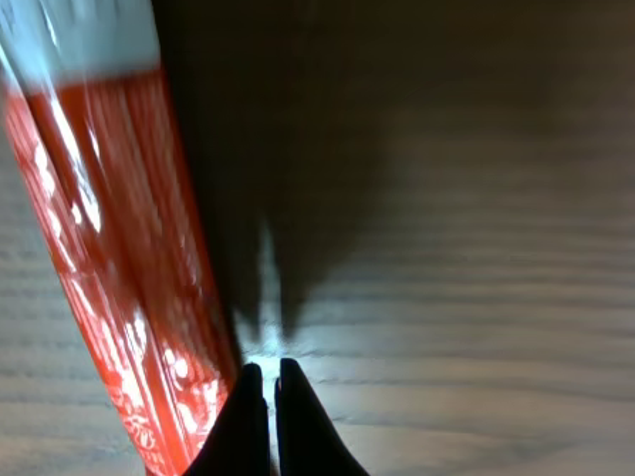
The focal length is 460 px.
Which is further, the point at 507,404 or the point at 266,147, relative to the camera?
the point at 507,404

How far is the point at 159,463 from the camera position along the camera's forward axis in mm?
108

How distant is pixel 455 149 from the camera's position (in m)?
0.09

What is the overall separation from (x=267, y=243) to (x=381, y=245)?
0.079 feet

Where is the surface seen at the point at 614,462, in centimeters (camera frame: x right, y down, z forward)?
(8.2, 6.3, 14.0)

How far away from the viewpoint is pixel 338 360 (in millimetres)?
112

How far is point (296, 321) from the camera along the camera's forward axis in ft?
0.35

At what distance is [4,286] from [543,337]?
0.12 metres

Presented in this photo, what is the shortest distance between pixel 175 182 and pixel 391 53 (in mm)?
45

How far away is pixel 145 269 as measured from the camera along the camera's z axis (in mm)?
86

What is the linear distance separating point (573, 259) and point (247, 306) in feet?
0.23

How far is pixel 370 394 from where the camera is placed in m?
0.12

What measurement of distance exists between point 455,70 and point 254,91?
1.42 inches

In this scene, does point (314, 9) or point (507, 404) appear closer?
point (314, 9)

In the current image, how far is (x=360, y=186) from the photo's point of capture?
93 mm

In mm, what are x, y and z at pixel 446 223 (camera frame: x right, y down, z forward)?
(26, -3, 99)

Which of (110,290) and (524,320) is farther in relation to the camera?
(524,320)

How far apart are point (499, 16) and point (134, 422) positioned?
0.364 feet

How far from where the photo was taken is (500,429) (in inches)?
5.09

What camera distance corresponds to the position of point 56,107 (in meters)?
0.07

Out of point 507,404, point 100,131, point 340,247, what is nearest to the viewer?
point 100,131

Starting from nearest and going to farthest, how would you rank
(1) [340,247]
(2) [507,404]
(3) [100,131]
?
(3) [100,131], (1) [340,247], (2) [507,404]

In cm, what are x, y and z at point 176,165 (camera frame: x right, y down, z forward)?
(-2.6, -1.3, 8.2)
